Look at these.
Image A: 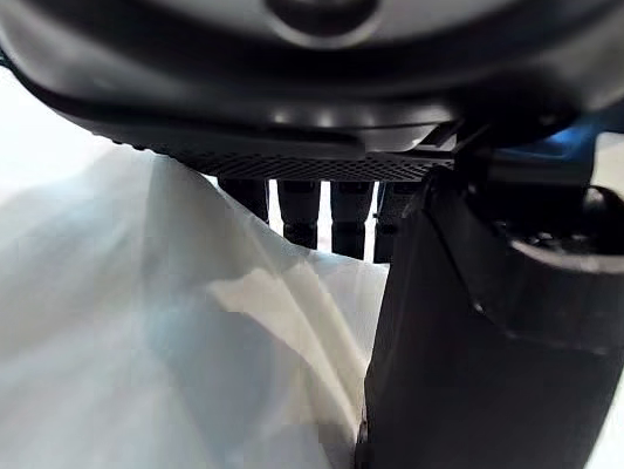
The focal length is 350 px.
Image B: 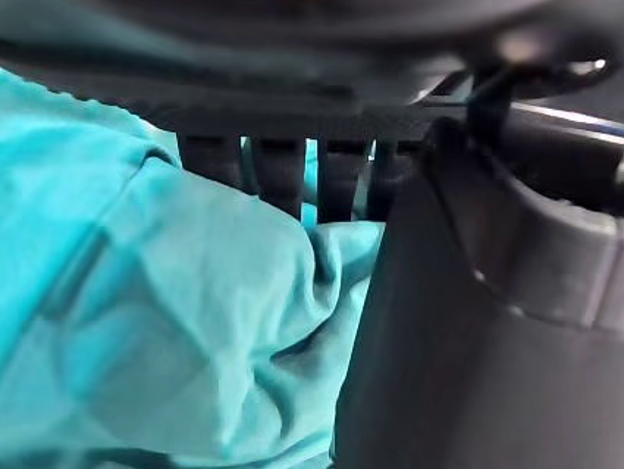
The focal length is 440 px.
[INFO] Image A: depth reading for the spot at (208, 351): 10.6 cm
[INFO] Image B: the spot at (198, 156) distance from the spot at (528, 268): 7.2 cm
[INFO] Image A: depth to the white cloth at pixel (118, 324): 10.5 cm
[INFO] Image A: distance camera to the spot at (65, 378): 9.2 cm
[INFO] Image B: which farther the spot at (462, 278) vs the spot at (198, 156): the spot at (198, 156)
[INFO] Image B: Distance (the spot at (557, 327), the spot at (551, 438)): 1.5 cm
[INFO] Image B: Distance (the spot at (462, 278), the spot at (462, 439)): 2.0 cm
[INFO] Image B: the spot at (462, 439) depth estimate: 5.2 cm
